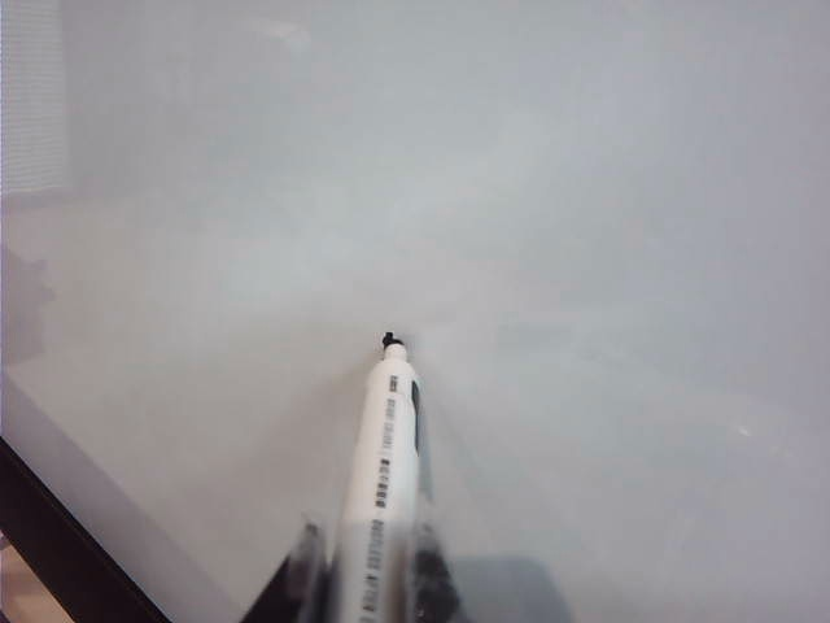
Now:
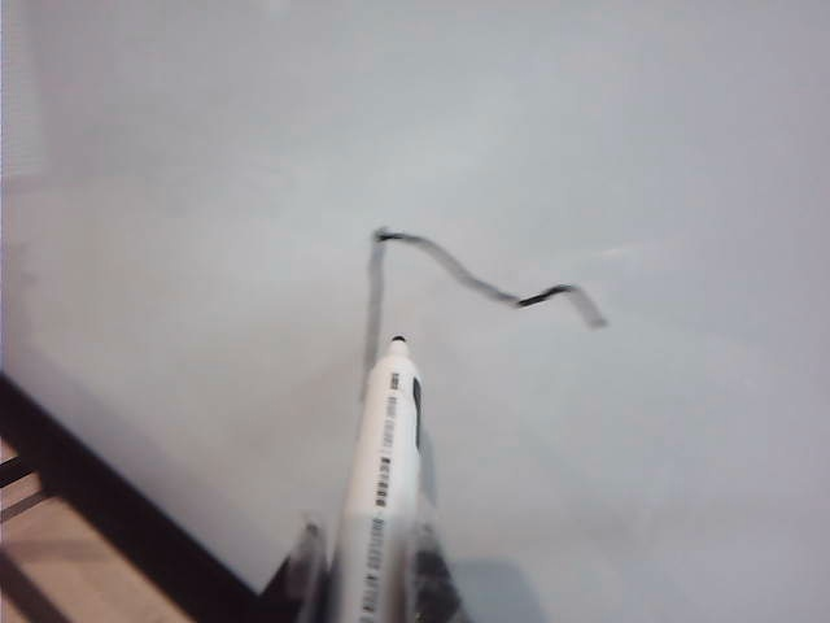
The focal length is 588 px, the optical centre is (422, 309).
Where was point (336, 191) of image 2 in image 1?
[338, 284]
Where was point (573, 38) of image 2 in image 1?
[625, 137]
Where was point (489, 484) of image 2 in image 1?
out of view
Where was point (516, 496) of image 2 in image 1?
out of view
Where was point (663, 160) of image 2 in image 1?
[737, 294]
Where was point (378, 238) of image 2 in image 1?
[384, 341]
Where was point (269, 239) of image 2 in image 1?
[261, 327]
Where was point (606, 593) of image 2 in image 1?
out of view
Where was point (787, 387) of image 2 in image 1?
out of view
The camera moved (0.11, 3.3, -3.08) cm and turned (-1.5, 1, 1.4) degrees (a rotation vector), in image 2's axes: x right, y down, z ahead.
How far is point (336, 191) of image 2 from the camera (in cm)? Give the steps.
Match in image 1: (338, 284)
Lens distortion: small
With the camera's turn undone = (338, 284) rotated by (1.5, -1, -1.4) degrees = (327, 271)
Parallax in y = 271 − 191 = 80 px
Pixels from centre = 271 − 309 = -38 px
Depth = (focal length × move down − pixels from centre × move ahead) ÷ parallax = (588 × 3.3 − (-38) × (-3.08)) ÷ 80 = (1940.4 − 117.04) ÷ 80 = 1823.36 ÷ 80 = 22.8 cm
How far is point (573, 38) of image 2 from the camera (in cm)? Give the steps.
Match in image 1: (625, 137)
Lens distortion: small
With the camera's turn undone = (625, 137) rotated by (1.5, -1, -1.4) degrees = (611, 116)
Parallax in y = 116 − 38 = 78 px
Pixels from centre = 116 − 309 = -193 px
Depth = (focal length × move down − pixels from centre × move ahead) ÷ parallax = (588 × 3.3 − (-193) × (-3.08)) ÷ 78 = (1940.4 − 594.44) ÷ 78 = 1345.96 ÷ 78 = 17.3 cm
